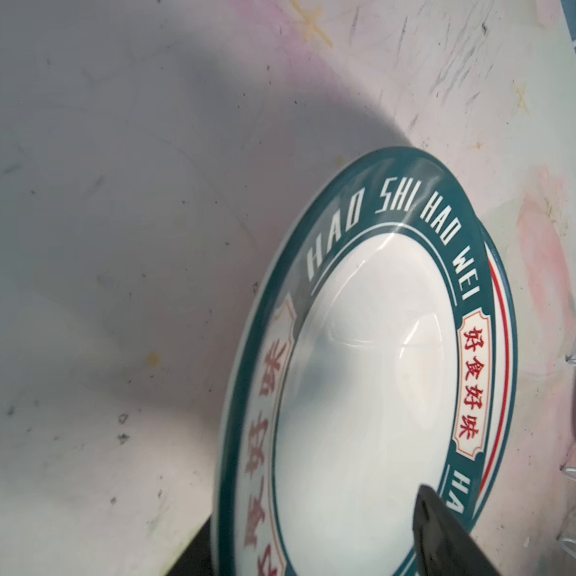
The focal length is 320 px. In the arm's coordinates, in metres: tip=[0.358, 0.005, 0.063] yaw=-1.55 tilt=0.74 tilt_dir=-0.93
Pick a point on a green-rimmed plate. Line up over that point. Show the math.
Green-rimmed plate: at (367, 402)
Spot straight below the gripper: (248, 437)
Error right in the image ≈ 0.054 m
Error up in the image ≈ 0.006 m
Image right, in the arm's axes = (cos(yaw), sin(yaw)) = (cos(-1.55), sin(-1.55)) = (0.021, -1.000)
Image up, in the arm's axes = (-sin(yaw), cos(yaw)) = (1.000, 0.021)
Move = error right × image right + error up × image up = 0.054 × (0.021, -1.000) + 0.006 × (1.000, 0.021) = (0.007, -0.054) m
Target = tip + move = (0.358, 0.005) + (0.007, -0.054) = (0.365, -0.049) m
Length of the move = √(0.007² + (-0.054)²) = 0.054 m
Lined up already (within 0.02 m)? 0.054 ≥ 0.02, so no
